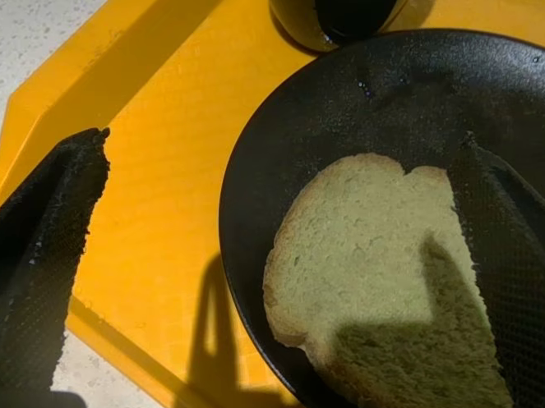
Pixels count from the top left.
[request] Which one is closer to the lens, the spot at (512, 217) or the spot at (45, 15), in this image?
[reply] the spot at (512, 217)
[request] Which has the larger distance to the camera, the spot at (415, 176) or the spot at (222, 40)?
[reply] the spot at (222, 40)
[request] how far away is the spot at (382, 108) from the camera in this shot
Round it. Write numbers in words.
[reply] twenty-six centimetres
[request] Checking: how far is the spot at (6, 110) from my camera right now? Round it. Write numbers in words.
[reply] twenty-six centimetres
[request] What's the camera depth reading for the spot at (2, 175)? Round it. Write numbers in words.
[reply] twenty-five centimetres
[request] How far is the spot at (382, 108) from the spot at (45, 15)? Round it. Write numbers in words.
[reply] twenty-two centimetres
[request] What's the spatial distance between the spot at (222, 40) and the spot at (512, 217)? Round it. Write numbers in words.
[reply] twenty-four centimetres
[request] Please give distance of the spot at (2, 175) from the spot at (6, 110). Round it. Write numbers in words.
[reply] four centimetres
